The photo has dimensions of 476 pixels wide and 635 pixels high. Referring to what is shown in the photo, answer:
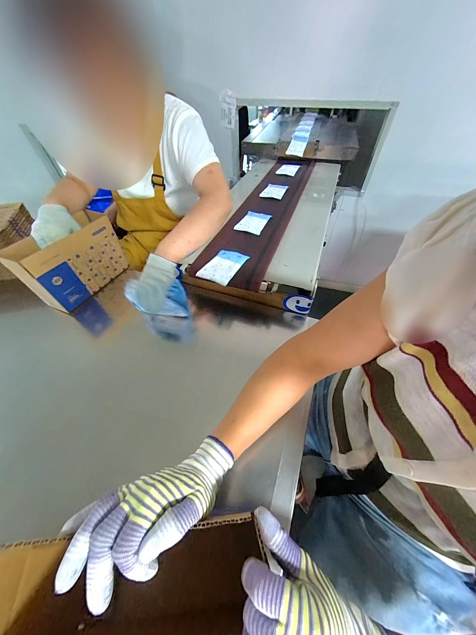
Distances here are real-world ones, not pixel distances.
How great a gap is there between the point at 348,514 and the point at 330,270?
4.820ft

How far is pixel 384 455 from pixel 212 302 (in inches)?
20.27

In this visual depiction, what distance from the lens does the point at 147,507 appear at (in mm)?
197

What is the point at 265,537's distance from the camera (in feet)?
0.634

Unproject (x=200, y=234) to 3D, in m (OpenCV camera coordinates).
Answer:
(-0.093, -0.202, 0.522)

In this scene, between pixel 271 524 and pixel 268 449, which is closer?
pixel 271 524

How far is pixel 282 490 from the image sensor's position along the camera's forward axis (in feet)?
1.122

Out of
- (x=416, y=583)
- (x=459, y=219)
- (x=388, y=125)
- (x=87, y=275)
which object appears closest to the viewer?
(x=459, y=219)

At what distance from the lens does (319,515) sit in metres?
0.417

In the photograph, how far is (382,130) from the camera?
1.019m

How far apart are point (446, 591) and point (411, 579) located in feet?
0.177

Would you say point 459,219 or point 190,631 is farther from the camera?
point 190,631

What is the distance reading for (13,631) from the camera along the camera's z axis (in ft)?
0.651

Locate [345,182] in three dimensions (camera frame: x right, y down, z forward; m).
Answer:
(0.592, -0.742, 1.174)

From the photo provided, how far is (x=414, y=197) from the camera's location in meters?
1.294

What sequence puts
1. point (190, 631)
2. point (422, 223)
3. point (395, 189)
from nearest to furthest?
1. point (422, 223)
2. point (190, 631)
3. point (395, 189)

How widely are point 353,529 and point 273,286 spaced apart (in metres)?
0.481

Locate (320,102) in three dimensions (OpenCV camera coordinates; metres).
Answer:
(0.381, -0.985, 0.983)

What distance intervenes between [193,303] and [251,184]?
744 mm

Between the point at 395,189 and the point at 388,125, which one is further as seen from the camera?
the point at 395,189

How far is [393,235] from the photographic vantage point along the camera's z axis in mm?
1377

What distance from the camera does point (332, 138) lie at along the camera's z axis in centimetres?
142.8

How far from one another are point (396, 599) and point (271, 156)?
5.023ft
